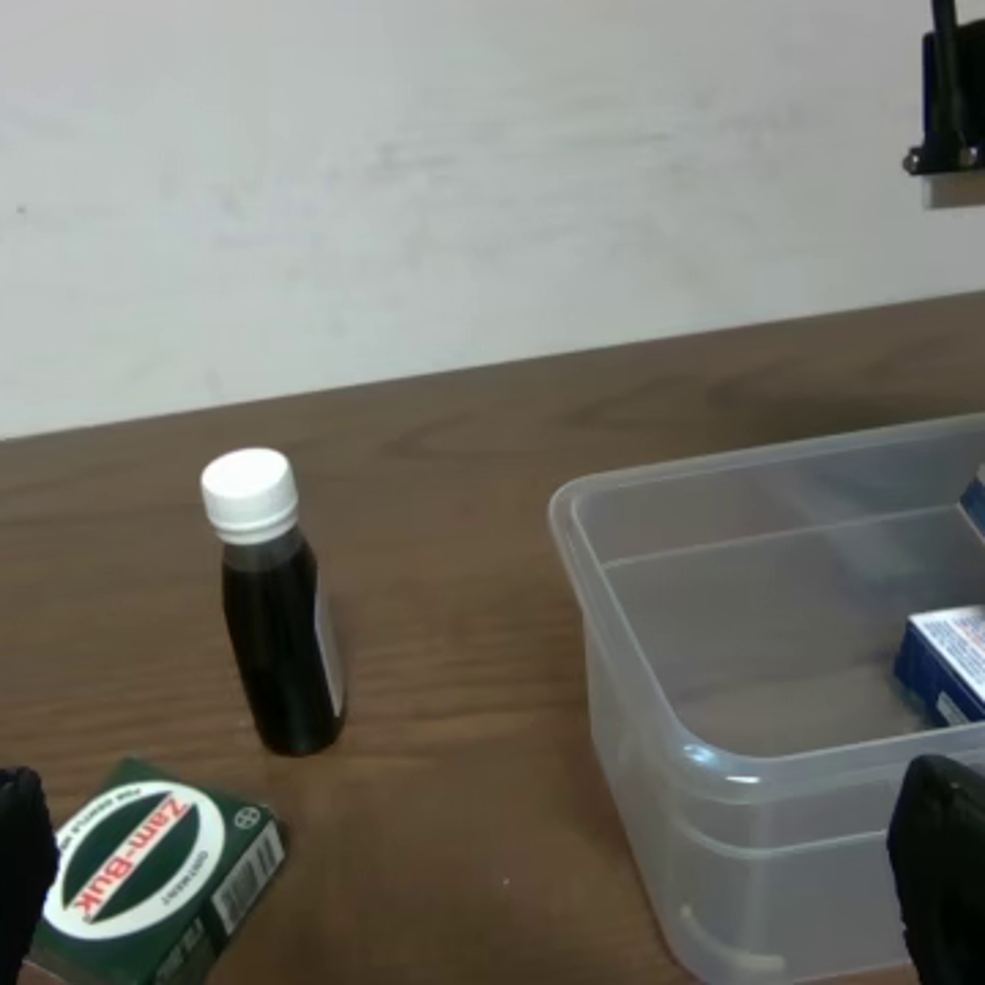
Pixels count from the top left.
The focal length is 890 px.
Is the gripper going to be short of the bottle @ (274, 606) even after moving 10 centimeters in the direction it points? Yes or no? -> Yes
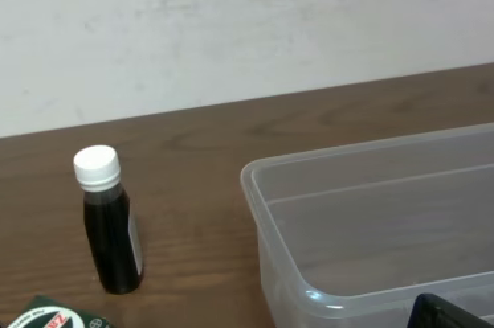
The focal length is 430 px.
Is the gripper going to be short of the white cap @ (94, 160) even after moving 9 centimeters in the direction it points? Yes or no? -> Yes
